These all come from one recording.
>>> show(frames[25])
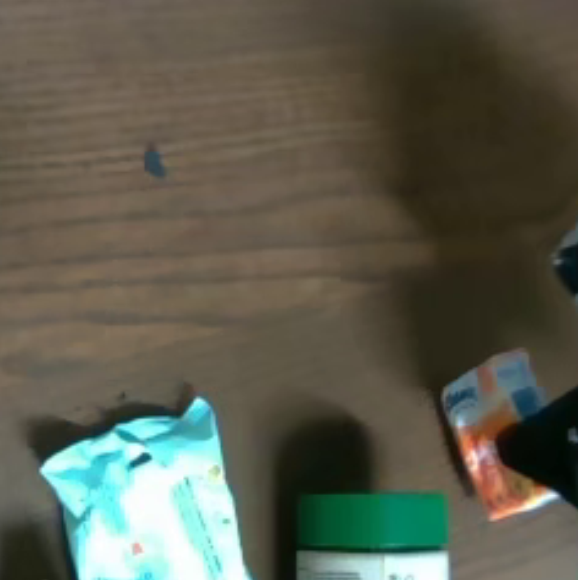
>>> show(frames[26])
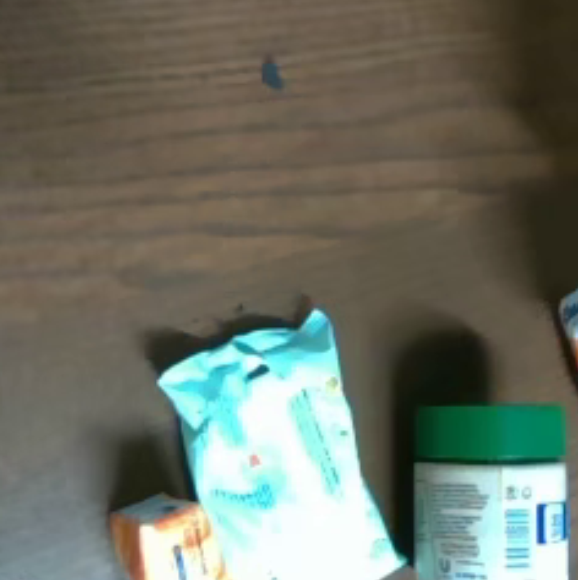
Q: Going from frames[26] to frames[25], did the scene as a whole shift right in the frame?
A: No
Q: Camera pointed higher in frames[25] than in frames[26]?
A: Yes
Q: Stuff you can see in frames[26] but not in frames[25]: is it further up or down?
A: Down
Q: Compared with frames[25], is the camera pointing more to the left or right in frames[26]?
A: Left
